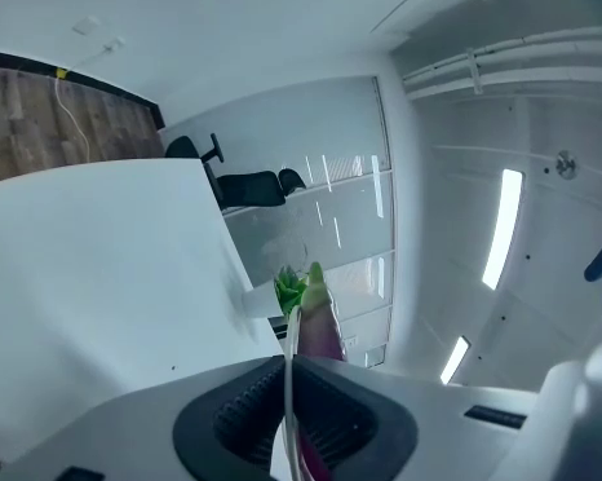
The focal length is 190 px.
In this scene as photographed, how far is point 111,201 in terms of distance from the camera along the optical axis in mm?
152

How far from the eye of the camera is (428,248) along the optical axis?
2755 millimetres

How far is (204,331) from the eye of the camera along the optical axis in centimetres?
25.8

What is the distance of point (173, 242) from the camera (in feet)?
0.85

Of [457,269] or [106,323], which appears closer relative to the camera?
[106,323]

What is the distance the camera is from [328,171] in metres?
2.17

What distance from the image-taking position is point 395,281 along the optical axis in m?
2.91

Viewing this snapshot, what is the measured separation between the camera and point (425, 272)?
292.5cm

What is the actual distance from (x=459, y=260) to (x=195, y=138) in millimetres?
3861

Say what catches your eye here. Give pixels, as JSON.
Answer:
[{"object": "eggplant", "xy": [318, 318]}]

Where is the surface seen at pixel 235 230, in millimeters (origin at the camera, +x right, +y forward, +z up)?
(-772, 2248, 124)

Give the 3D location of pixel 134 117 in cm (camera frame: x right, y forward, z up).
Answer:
(-144.8, 127.4, 116.3)

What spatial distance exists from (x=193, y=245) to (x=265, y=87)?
6.909 ft

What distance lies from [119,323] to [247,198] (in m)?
1.36

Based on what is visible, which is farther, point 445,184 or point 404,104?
point 445,184

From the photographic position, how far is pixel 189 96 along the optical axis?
5.193ft

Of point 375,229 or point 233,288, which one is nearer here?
point 233,288

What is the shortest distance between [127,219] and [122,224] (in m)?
0.01
